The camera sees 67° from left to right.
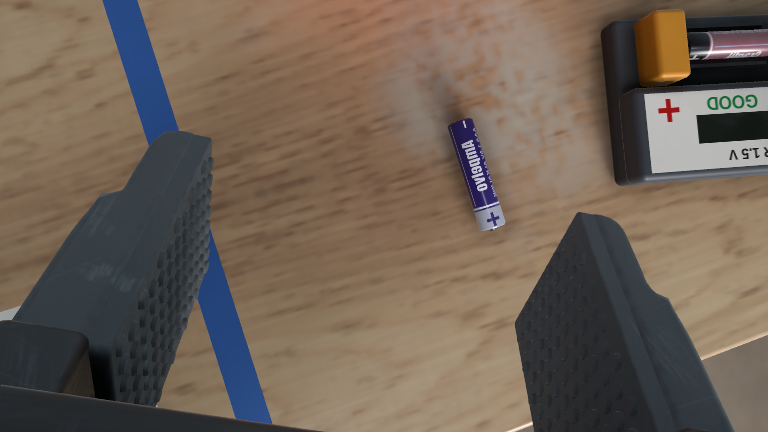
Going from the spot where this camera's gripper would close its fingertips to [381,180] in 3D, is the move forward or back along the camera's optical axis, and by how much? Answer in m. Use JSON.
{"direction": "forward", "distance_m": 0.097}

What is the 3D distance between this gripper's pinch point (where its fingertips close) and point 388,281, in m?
0.098

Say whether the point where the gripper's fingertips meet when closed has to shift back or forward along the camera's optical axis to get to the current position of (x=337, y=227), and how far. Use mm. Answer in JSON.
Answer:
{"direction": "forward", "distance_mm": 95}

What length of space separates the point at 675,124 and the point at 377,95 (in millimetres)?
114

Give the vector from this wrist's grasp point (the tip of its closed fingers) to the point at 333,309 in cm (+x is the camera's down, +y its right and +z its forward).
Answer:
(3.0, -1.9, 9.3)

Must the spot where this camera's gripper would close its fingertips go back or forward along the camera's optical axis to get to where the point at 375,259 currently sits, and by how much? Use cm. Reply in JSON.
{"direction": "forward", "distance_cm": 9.6}

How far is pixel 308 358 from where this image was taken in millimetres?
222

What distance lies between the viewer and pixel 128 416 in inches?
2.43

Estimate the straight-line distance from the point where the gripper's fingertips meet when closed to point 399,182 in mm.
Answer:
100

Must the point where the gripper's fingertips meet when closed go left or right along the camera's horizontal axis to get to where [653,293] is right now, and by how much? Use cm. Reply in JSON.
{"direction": "right", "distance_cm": 5.0}

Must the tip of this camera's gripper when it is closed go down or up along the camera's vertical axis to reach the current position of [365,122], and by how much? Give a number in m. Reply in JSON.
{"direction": "up", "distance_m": 0.042}

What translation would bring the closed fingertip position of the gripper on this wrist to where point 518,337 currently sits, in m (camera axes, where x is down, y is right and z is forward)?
(0.024, 0.033, 0.010)

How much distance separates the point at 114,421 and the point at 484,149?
193 mm

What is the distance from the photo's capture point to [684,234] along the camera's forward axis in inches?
9.61

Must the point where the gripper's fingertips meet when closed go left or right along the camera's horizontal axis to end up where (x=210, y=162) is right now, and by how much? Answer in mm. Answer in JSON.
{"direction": "left", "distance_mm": 33}

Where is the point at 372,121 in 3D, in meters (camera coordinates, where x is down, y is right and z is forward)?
(-0.037, -0.004, 0.229)

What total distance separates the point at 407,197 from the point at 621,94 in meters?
0.094

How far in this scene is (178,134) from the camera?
0.366ft

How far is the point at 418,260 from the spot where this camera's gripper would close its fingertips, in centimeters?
10.0

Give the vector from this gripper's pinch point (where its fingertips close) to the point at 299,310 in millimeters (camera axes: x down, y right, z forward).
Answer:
(30, -32, 91)
